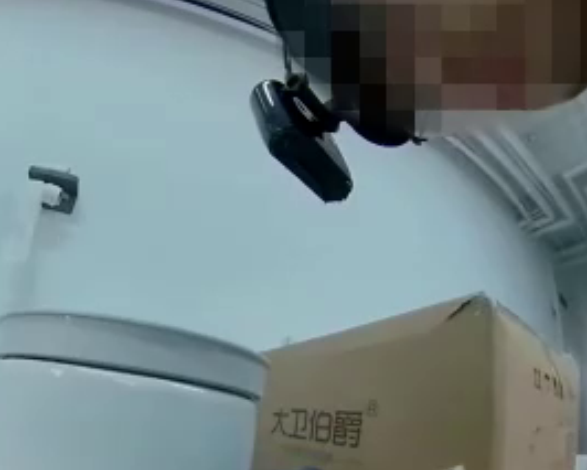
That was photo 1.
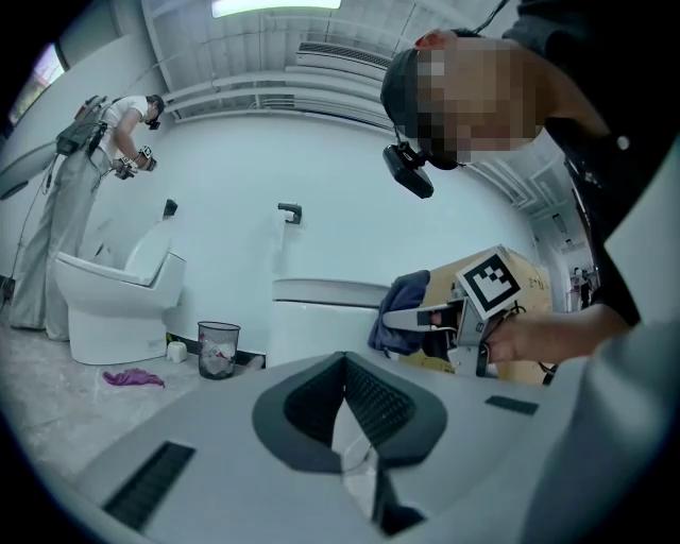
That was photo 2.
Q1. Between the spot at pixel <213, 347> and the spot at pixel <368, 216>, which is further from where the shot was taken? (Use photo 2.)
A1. the spot at pixel <368, 216>

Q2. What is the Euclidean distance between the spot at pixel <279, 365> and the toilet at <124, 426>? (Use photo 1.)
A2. about 78.6 centimetres

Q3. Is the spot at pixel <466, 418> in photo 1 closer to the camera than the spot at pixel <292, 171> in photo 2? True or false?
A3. true

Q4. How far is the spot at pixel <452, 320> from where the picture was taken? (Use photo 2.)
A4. about 18.2 centimetres

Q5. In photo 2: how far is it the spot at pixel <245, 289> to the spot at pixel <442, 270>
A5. about 112.0 centimetres

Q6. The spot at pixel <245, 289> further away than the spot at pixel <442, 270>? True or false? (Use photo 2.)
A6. true

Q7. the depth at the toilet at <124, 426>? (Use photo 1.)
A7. about 19.4 centimetres

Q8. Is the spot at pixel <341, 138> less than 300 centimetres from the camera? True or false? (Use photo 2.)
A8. true

